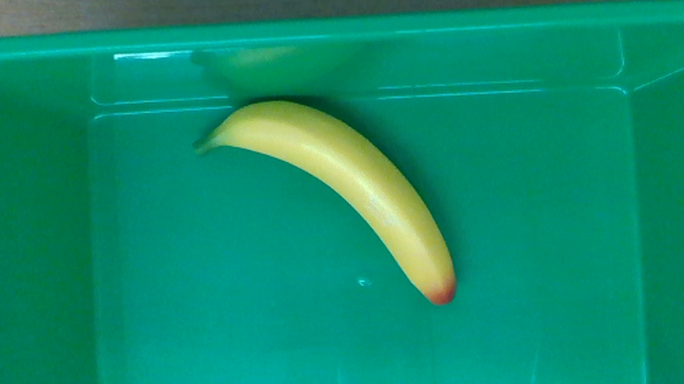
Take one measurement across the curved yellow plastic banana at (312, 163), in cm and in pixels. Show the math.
True span ≈ 15.6 cm
Endpoints: (233, 113), (449, 251)
Span in the image = √((449 − 233)² + (251 − 113)²) = 256 px
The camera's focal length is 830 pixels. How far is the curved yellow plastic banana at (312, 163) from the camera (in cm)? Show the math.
Depth = focal length × true span ÷ span in the image = 830 × 15.6 ÷ 256 = 50.6 cm
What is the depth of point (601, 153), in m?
0.526
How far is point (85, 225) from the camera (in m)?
0.525
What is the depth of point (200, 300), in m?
0.530
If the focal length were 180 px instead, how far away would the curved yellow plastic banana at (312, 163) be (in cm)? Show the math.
Depth = focal length × true span ÷ span in the image = 180 × 15.6 ÷ 256 = 11.0 cm
